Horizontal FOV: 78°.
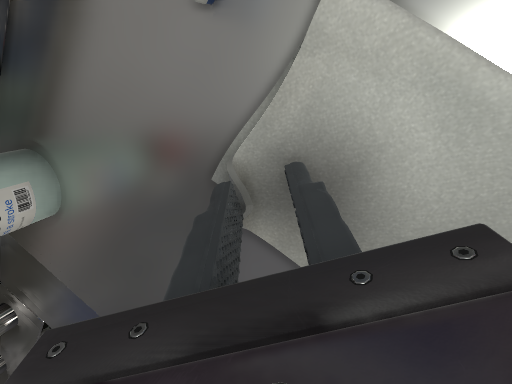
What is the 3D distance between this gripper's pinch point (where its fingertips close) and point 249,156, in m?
0.04

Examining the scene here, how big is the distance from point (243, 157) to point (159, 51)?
0.10m

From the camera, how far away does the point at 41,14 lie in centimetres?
25.5

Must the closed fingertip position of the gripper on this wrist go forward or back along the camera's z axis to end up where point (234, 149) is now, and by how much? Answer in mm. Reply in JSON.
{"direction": "forward", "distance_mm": 37}

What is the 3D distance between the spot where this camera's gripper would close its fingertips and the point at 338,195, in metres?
0.05

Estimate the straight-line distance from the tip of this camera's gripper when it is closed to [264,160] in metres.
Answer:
0.03

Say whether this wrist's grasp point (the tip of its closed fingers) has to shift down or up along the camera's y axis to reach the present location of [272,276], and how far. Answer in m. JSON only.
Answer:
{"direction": "down", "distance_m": 0.020}

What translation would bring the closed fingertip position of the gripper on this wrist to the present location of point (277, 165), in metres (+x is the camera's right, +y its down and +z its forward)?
(0.010, -0.017, 0.024)

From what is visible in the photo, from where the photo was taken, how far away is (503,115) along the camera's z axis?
151 millimetres

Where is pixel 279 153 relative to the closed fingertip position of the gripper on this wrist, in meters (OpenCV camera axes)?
(0.011, -0.024, 0.021)

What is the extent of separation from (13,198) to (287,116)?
24.5 centimetres

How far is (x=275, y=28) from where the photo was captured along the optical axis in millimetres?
193

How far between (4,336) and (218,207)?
562mm

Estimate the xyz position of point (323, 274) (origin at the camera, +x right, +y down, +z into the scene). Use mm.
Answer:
(15, 18, 70)

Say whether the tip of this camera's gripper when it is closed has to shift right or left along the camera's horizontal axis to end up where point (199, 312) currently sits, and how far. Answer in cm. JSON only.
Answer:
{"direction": "left", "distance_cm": 1.7}

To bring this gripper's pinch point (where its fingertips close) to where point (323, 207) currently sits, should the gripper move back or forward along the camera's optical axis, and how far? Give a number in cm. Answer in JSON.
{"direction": "back", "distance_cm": 6.6}

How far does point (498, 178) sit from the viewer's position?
165mm

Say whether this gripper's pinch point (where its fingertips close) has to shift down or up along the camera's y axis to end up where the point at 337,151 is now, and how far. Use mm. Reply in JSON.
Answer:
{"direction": "up", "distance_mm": 24}

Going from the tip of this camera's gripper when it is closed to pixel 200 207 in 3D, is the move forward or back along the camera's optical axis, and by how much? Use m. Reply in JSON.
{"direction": "forward", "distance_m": 0.070}

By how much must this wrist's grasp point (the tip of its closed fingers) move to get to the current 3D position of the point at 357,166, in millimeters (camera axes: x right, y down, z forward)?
(57, -15, 5)
